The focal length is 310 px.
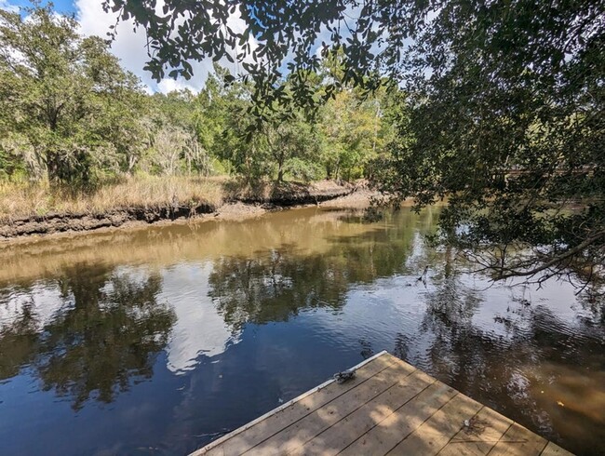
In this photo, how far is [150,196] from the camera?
54.8 feet

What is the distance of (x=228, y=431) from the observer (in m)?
3.95

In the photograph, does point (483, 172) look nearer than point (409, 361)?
Yes

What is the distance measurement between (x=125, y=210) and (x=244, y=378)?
1429 centimetres

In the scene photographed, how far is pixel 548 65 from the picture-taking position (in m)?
3.15

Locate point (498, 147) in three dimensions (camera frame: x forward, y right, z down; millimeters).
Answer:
(3553, 2229, -916)

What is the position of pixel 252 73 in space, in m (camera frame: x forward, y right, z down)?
(2.11, -0.34, -1.04)

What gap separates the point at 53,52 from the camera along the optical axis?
12.2 m

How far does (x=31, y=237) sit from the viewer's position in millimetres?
13414

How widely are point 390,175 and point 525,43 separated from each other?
258cm

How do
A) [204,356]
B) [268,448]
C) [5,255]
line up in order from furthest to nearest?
[5,255]
[204,356]
[268,448]

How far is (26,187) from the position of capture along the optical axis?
13742mm

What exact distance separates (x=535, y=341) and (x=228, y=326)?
600 cm

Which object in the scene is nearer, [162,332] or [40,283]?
[162,332]

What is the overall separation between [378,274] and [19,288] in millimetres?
10129

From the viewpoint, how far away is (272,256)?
11.8 metres

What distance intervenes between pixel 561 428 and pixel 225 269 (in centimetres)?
869

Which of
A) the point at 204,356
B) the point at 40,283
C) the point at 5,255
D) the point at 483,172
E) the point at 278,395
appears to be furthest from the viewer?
the point at 5,255

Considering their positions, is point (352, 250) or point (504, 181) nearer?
point (504, 181)

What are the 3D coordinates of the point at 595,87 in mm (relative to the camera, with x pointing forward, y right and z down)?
(2855, 2677, -1281)

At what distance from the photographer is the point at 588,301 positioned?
23.6ft

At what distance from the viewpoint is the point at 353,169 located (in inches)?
1280

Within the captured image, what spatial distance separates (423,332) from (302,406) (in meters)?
3.61
